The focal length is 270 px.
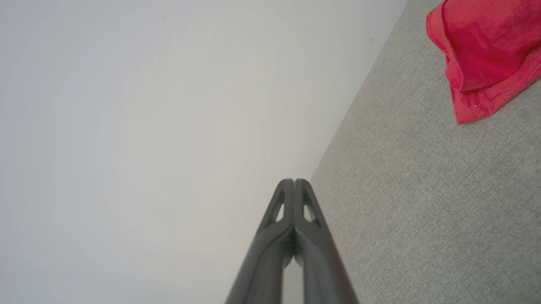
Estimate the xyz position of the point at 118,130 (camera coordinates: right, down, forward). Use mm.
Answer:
(-311, -44, 568)

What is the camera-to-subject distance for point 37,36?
1.659 feet

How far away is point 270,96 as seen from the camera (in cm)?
55.1

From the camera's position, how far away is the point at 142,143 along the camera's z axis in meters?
0.578

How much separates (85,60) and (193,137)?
0.248 metres

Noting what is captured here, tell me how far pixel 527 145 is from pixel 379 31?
450mm

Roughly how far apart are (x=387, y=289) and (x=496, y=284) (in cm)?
8.6

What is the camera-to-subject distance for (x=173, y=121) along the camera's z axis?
0.564 meters

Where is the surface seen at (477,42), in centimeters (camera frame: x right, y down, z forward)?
(12.6, -6.7, 14.9)

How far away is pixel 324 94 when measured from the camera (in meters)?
0.554

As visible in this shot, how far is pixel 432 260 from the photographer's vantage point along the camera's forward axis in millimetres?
175

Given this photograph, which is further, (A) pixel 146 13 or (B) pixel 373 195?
(A) pixel 146 13

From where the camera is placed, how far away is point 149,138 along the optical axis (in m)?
0.576

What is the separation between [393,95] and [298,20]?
0.308 meters

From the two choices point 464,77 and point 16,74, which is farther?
point 16,74

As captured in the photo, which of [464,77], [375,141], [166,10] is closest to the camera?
[464,77]

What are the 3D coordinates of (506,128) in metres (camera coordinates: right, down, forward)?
(0.142, -0.014, 0.148)

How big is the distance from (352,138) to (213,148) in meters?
0.338

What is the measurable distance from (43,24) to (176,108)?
0.925ft

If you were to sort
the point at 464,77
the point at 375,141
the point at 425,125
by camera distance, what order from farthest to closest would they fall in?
the point at 375,141, the point at 425,125, the point at 464,77

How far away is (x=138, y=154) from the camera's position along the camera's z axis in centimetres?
58.6

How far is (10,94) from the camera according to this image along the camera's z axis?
53.3cm

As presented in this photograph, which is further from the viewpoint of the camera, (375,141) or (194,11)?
(194,11)
